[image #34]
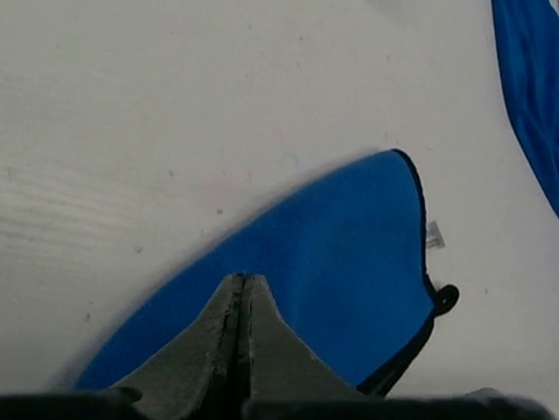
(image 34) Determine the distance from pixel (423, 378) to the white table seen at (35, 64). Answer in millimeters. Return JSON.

{"estimate_mm": 320}

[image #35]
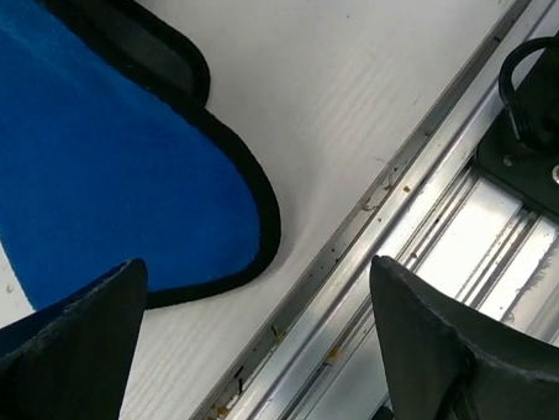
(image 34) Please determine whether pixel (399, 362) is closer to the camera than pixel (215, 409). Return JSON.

{"estimate": false}

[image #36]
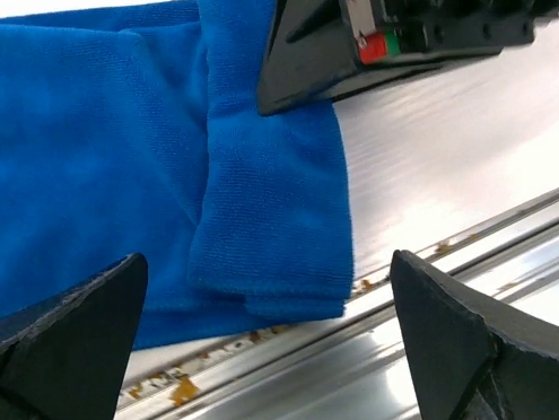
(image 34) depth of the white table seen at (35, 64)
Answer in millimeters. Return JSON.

{"estimate_mm": 211}

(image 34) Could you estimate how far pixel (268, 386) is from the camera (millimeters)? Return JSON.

{"estimate_mm": 76}

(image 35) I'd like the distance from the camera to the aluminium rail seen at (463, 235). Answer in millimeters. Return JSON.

{"estimate_mm": 211}

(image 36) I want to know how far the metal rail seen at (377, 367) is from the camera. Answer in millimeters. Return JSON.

{"estimate_mm": 195}

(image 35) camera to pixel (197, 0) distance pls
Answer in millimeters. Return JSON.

{"estimate_mm": 259}

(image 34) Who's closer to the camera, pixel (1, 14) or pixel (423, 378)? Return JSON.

{"estimate": "pixel (1, 14)"}

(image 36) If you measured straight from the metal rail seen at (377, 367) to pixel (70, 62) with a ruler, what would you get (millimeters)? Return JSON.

{"estimate_mm": 188}

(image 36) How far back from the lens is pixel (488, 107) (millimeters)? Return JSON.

{"estimate_mm": 213}

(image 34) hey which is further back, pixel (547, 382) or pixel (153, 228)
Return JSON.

{"estimate": "pixel (547, 382)"}

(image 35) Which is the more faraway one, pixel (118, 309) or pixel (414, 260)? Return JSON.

{"estimate": "pixel (414, 260)"}

